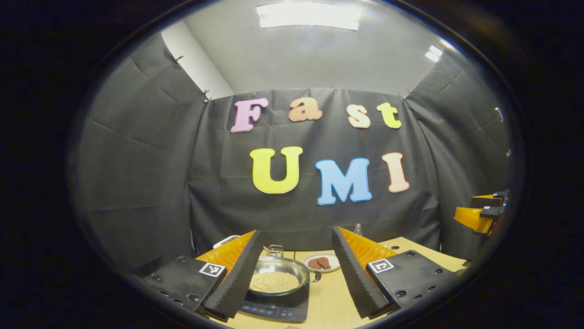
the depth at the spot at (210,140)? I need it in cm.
Approximately 103.3 centimeters
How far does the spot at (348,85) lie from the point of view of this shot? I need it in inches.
Approximately 86.1 inches
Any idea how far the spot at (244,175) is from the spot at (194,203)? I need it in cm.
Approximately 47.3 centimeters
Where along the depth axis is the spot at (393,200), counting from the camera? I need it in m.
Approximately 0.811 meters
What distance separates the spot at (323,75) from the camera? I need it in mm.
Approximately 2078 millimeters
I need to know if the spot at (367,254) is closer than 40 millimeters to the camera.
No
